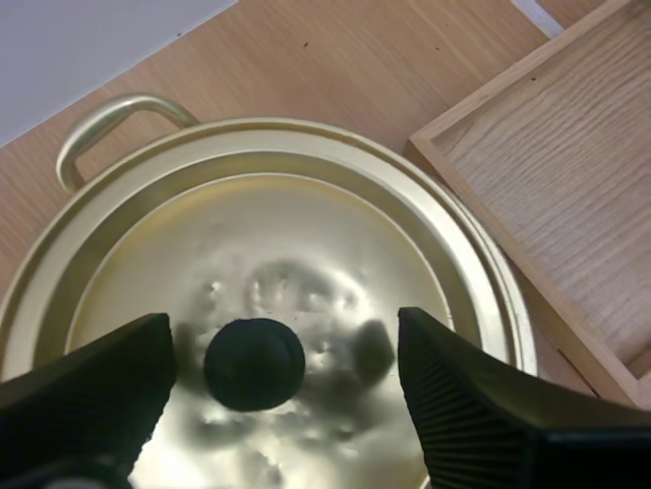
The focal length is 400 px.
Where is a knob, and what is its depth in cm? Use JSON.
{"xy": [253, 365], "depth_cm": 11.2}
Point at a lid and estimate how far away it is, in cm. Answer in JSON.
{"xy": [304, 223], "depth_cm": 14.4}
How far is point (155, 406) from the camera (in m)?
0.11
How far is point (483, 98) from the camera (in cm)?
20.7
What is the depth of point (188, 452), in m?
0.12
